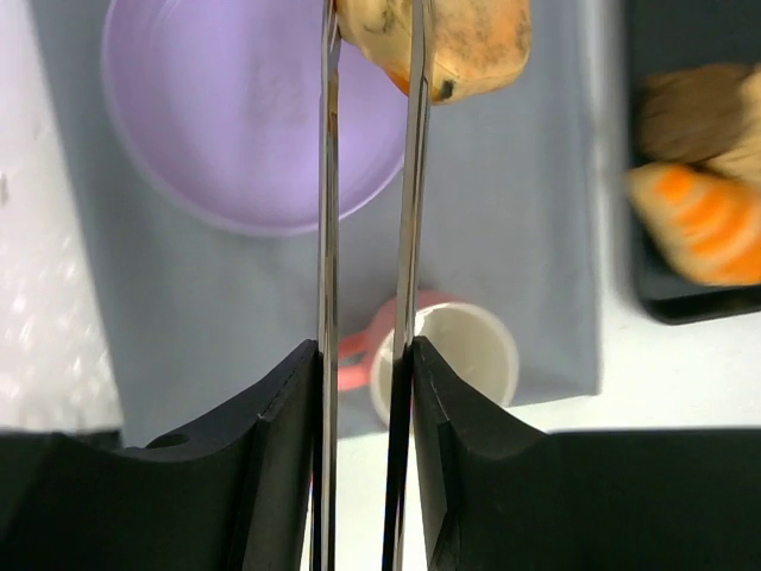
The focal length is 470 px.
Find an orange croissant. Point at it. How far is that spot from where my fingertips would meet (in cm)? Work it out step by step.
Where the fingertips would meet: at (366, 349), depth ≈ 14.9 cm
Orange croissant: at (702, 217), depth ≈ 32.1 cm
Ahead = object depth − fingertip depth = 32.1 − 14.9 = 17.2 cm
Right of the fingertips ≈ 22.6 cm
Down from the fingertips ≈ -6.9 cm
Straight-line distance = √(ahead² + right² + down²) = √(17.2² + 22.6² + (-6.9)²) = 29.2 cm
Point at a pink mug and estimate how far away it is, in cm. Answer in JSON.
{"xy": [469, 336], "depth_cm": 27.8}
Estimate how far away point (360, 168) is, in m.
0.326
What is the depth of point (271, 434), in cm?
7.8
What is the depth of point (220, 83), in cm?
31.2
